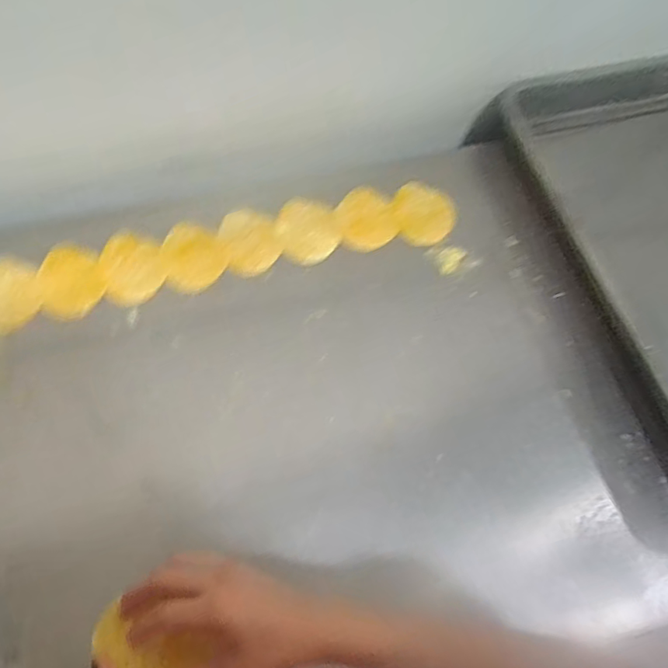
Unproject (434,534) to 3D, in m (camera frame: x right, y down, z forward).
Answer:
(0.102, 0.209, 0.540)

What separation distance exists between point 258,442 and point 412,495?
0.17 meters

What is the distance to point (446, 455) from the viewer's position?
57.2 centimetres

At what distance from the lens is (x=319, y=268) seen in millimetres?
643

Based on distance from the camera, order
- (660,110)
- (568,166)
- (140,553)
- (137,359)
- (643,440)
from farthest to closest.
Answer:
(568,166)
(660,110)
(643,440)
(137,359)
(140,553)

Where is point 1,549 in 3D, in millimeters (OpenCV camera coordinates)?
(-316, 205, 437)

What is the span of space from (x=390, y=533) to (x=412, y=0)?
72.4cm

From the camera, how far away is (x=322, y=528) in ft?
1.70

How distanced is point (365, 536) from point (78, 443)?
312 mm

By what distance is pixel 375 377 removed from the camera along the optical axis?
59.6 centimetres

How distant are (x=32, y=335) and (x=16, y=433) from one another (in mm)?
110

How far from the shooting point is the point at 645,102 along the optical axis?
962 millimetres

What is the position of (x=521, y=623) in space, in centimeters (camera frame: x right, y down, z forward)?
(18.0, 28.4, 50.8)

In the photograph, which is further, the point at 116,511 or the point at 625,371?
the point at 625,371

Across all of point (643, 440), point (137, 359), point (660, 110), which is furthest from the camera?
point (660, 110)

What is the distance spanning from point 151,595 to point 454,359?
417 millimetres

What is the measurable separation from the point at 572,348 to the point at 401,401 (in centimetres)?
21.6

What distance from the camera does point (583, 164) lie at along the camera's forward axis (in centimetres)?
104.2

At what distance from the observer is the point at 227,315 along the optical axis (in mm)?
595

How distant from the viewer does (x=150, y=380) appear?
1.793 feet

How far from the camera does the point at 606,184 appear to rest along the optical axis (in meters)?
1.02

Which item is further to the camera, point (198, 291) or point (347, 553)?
point (198, 291)

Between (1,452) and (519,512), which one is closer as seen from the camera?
(1,452)
